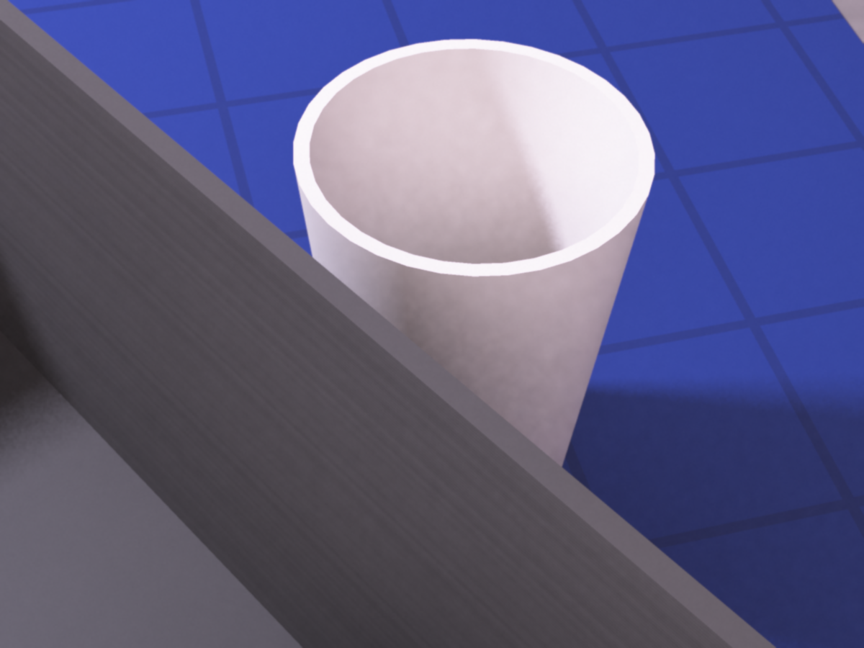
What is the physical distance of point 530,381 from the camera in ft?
1.008

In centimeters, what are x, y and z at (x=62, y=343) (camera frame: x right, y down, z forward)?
(-8.5, 0.5, 35.6)

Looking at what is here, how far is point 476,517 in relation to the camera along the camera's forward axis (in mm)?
236

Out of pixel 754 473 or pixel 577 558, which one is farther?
pixel 754 473

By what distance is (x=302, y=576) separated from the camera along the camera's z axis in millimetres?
309

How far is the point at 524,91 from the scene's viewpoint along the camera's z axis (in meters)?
0.326

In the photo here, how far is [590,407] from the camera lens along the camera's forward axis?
0.382 m

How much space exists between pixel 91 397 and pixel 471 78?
0.380ft

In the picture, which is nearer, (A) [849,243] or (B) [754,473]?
(B) [754,473]

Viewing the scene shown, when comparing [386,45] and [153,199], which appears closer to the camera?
[153,199]

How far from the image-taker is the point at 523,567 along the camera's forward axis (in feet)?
0.762

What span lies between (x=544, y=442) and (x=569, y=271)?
6.0 centimetres

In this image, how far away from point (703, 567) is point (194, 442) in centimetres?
11.9

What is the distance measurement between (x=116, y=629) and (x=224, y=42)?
0.212 m

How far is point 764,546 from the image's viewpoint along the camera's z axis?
0.355m

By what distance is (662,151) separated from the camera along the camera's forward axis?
449mm

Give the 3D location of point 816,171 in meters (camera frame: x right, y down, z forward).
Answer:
(0.110, -0.044, 0.445)

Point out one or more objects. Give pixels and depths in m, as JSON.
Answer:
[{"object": "cup", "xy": [481, 196], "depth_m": 0.346}]
